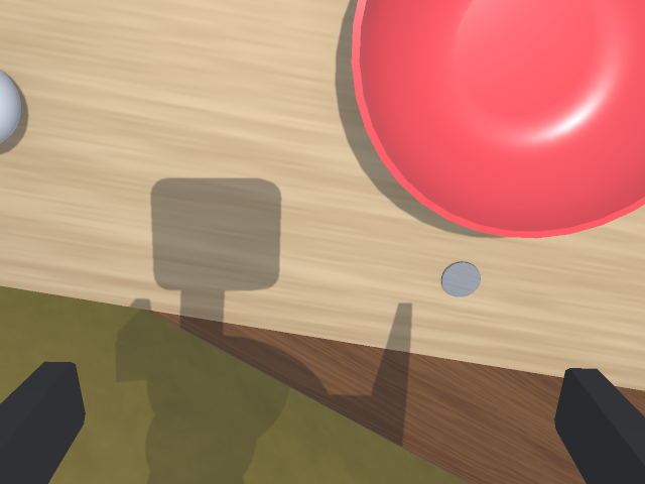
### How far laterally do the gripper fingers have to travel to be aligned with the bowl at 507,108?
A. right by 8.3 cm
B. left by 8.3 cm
A.

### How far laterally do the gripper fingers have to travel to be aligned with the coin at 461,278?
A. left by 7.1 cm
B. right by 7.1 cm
B.

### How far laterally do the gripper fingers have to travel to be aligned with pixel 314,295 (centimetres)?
Left by 0.4 cm

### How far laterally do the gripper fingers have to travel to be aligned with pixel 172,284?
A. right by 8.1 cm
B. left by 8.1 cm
B.

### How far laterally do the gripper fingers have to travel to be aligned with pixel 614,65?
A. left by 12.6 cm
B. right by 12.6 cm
B.

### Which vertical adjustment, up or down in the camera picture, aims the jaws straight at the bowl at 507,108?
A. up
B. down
A.

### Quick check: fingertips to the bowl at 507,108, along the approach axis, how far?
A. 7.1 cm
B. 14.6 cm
B.

